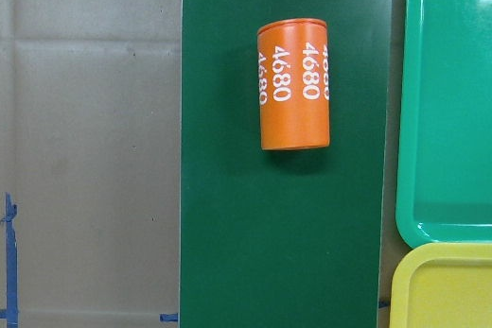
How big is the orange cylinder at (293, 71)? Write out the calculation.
Physical size ~ 8.4 cm
Opposite edges: (292, 19), (295, 149)
Size in the image = sqrt((295 - 292)**2 + (149 - 19)**2) = 130 px
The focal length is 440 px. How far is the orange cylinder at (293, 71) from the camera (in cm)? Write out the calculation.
Distance = focal length * physical size / size in the image = 440 * 8.4 / 130 = 28.4 cm
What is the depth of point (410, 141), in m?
0.359
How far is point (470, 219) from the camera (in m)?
0.388
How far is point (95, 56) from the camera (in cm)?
38.8
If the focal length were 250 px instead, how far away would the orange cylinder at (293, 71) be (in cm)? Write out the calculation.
Distance = focal length * physical size / size in the image = 250 * 8.4 / 130 = 16.2 cm
